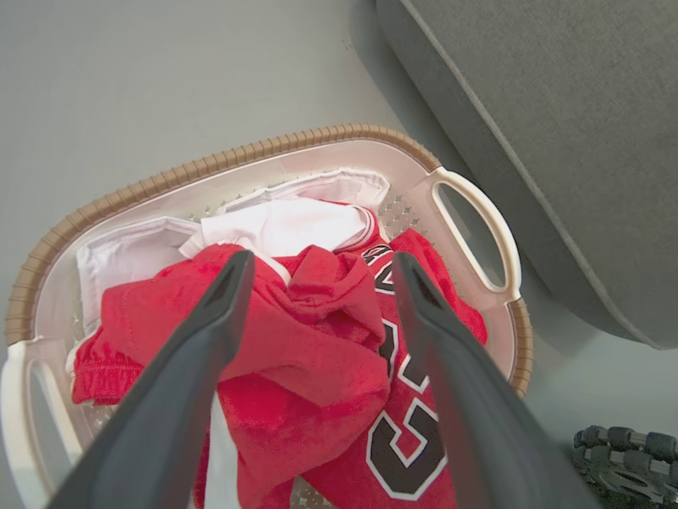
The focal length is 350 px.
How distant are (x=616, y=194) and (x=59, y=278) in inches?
15.91

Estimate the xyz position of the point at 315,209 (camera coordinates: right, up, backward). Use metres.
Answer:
(-0.016, 0.031, -0.238)

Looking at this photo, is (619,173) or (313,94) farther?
(313,94)

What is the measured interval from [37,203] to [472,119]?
17.09 inches

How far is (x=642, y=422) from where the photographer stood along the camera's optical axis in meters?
0.525

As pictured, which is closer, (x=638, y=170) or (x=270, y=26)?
(x=638, y=170)

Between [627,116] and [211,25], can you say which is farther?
[211,25]

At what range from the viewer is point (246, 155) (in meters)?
0.201

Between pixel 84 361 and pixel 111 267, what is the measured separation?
48 mm

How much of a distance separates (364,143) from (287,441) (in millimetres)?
197

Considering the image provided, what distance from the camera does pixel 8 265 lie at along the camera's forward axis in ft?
0.777

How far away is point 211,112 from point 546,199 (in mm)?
358

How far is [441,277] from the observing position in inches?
10.11

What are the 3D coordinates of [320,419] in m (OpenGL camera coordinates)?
(-0.009, -0.081, -0.172)

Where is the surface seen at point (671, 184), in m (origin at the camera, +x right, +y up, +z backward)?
(0.260, 0.054, -0.275)

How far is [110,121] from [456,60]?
36.3 centimetres

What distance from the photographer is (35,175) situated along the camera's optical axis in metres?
0.259

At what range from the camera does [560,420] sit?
0.446 m

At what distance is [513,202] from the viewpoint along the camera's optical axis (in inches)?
15.54

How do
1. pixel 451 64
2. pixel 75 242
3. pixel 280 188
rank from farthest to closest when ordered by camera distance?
1. pixel 451 64
2. pixel 280 188
3. pixel 75 242

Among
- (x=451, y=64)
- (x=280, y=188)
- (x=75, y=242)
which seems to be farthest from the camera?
(x=451, y=64)

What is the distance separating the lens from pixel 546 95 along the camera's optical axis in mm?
320

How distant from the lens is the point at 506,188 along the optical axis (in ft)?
1.296
